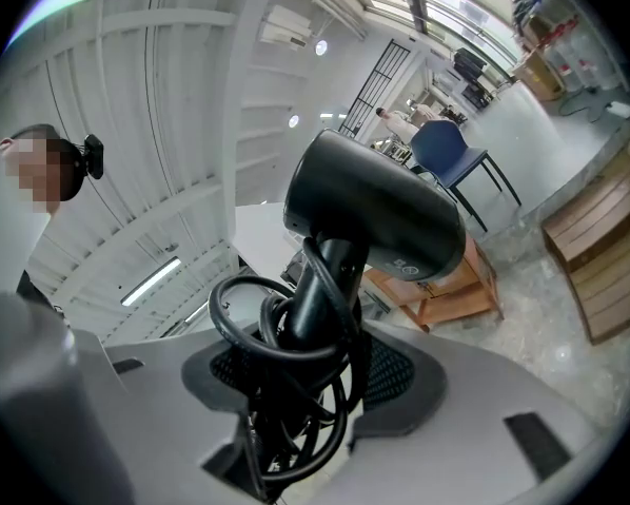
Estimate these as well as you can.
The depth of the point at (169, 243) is 2.1 m.
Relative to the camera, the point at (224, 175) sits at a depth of 1.8 m.
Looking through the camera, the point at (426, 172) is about 1.3 m away.
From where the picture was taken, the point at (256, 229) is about 4.0 m away.
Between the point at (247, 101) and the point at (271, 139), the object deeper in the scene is the point at (271, 139).
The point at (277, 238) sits 4.3 m from the camera.
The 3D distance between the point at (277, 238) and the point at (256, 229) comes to 0.6 m.
